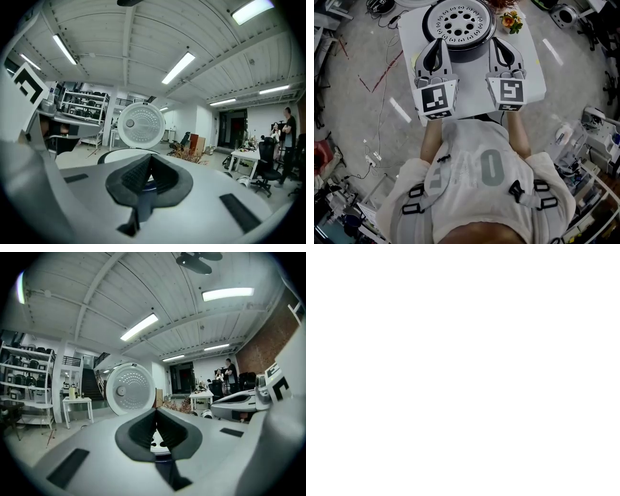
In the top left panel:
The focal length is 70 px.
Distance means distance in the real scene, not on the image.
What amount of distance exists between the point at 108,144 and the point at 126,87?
256.9 cm

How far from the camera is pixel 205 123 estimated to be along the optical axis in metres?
3.124

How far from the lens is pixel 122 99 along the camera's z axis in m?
7.559

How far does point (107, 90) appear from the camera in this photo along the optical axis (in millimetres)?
5210

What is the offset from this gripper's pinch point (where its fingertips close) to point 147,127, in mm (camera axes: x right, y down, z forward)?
(-26, -5, 299)

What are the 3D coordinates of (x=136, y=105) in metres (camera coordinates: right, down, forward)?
(-0.093, -0.080, 0.402)

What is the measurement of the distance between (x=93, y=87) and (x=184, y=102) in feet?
24.220

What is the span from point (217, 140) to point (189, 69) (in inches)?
174.91

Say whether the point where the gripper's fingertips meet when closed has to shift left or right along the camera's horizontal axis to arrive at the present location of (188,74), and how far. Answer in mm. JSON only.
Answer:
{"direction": "right", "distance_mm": 1103}

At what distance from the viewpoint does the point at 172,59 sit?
1500 mm

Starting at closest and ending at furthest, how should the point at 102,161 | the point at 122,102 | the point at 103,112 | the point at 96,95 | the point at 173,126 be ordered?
the point at 102,161, the point at 96,95, the point at 103,112, the point at 173,126, the point at 122,102

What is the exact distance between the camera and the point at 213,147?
328.3 centimetres

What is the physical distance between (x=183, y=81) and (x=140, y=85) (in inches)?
73.98

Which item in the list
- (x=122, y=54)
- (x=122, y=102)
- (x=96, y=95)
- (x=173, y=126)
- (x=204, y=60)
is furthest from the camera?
(x=122, y=102)

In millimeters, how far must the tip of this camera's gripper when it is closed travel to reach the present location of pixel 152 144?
294

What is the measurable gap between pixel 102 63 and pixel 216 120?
20.074 ft

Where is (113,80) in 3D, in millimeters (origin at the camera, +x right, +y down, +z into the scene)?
(-1777, -1724, 2720)

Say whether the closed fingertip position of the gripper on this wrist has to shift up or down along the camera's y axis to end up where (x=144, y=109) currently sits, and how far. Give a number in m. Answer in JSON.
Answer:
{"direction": "up", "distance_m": 0.107}

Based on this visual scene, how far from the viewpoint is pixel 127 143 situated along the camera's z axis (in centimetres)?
35.8

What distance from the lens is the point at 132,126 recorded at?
388mm

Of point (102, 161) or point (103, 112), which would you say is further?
point (103, 112)

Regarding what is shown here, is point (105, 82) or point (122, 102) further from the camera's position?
point (122, 102)

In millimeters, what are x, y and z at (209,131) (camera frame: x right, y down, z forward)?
(2996, 679, 3220)

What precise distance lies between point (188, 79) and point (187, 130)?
2.332 m

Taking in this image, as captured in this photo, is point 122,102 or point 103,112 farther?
point 122,102

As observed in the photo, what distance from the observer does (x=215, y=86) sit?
2.031 meters

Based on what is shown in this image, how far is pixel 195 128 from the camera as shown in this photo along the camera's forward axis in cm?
289.5
